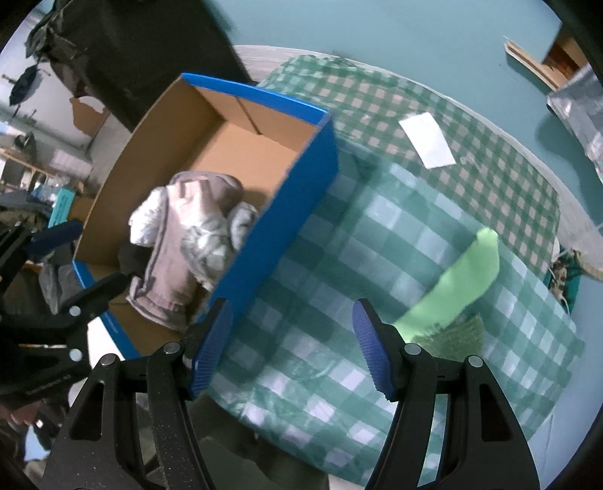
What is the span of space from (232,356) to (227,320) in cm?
18.4

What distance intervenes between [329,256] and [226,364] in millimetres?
185

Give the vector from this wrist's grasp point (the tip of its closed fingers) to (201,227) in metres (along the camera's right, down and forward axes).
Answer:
(-0.087, -0.052, 0.080)

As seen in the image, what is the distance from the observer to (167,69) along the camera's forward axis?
58.1 centimetres

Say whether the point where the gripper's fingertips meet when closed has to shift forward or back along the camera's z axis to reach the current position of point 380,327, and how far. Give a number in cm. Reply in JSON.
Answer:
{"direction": "back", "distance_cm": 4.1}

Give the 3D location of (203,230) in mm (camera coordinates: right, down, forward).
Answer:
(-85, -13, 210)

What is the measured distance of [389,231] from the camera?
0.783ft

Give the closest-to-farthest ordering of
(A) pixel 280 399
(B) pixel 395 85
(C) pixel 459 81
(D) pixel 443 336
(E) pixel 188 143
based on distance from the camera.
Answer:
(D) pixel 443 336 → (A) pixel 280 399 → (E) pixel 188 143 → (C) pixel 459 81 → (B) pixel 395 85

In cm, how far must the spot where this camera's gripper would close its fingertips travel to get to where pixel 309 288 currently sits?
12.2

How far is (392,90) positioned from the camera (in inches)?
22.60

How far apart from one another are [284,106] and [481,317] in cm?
31.3

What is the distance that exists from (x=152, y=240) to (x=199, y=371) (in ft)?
0.903

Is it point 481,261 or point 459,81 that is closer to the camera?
point 481,261

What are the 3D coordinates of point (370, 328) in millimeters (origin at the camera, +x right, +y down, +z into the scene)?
(34, 36, 91)

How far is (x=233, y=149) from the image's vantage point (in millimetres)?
299

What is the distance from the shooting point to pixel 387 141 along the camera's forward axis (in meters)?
0.585

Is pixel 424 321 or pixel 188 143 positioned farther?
pixel 188 143

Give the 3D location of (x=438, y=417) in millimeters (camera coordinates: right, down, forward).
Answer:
(183, 218, 186)

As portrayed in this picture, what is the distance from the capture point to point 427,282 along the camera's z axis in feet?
0.726

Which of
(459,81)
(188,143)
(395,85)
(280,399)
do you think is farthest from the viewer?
(395,85)

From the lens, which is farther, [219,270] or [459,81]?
[459,81]

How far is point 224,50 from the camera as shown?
2.347 ft

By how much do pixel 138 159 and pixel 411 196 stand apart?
34.5 cm

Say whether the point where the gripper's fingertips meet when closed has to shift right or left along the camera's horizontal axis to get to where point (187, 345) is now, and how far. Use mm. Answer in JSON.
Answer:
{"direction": "left", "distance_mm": 40}

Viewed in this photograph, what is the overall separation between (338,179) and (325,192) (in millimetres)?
22

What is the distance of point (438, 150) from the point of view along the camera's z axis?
20.61 inches

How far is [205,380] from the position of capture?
0.240 ft
